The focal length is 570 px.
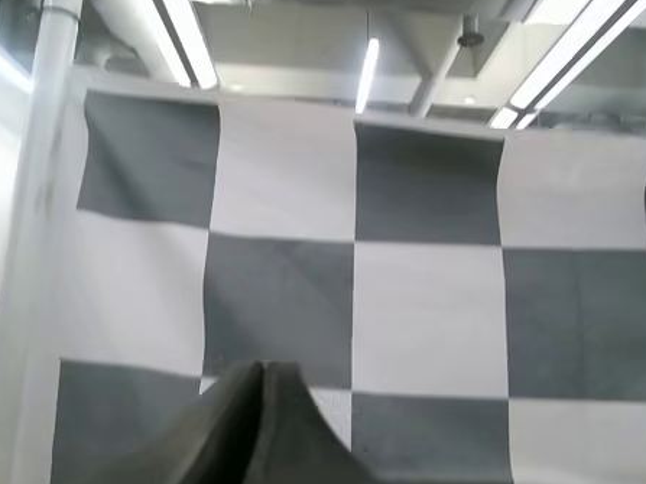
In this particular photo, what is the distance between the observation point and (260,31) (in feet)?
11.555

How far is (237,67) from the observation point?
3.758 m

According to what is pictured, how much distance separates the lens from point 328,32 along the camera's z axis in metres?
3.524

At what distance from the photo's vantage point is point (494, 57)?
12.231 feet

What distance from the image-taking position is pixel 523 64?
3552 millimetres

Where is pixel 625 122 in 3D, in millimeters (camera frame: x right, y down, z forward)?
(2105, -838, 3892)

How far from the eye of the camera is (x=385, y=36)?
11.581 ft

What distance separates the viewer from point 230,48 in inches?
143.75

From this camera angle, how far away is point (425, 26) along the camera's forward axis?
3.439 m

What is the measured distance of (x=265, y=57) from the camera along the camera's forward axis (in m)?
3.721
